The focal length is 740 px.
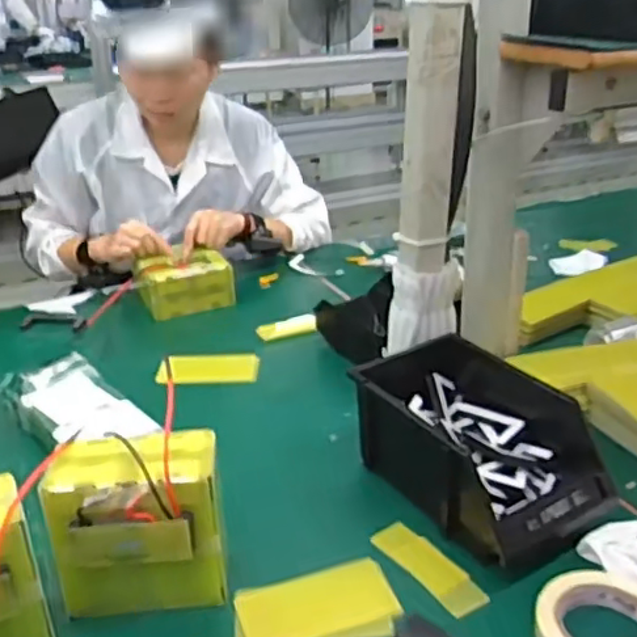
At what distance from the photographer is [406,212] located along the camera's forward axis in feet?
2.739

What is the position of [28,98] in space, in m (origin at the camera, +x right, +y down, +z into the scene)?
(-0.688, -0.521, 1.756)

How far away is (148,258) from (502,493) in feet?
2.484

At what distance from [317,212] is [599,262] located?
0.551 m

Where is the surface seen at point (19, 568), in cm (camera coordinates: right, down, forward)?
(-23.7, 19.8, 58.5)

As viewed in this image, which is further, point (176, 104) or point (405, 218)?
point (176, 104)

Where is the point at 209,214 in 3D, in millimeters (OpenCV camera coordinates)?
(-191, -182, 1289)

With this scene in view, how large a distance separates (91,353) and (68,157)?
0.422 metres

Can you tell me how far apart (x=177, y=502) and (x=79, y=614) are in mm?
160

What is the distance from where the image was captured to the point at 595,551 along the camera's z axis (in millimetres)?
694

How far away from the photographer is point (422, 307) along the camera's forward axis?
85.8 cm

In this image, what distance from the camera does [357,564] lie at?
703 mm

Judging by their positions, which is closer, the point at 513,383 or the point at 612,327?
the point at 513,383

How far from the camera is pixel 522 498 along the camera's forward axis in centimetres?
75.8

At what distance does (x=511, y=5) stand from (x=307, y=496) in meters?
0.565

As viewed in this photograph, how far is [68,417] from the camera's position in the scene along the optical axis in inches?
35.20

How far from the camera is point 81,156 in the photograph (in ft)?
4.460

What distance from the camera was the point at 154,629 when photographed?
2.159 feet

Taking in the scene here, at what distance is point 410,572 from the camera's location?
70.9cm

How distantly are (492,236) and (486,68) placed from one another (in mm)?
202

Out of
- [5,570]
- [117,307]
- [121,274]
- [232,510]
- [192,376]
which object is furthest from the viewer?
[121,274]

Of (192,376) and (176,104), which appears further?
(176,104)

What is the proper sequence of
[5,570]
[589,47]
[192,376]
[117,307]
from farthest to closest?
[117,307] → [192,376] → [589,47] → [5,570]
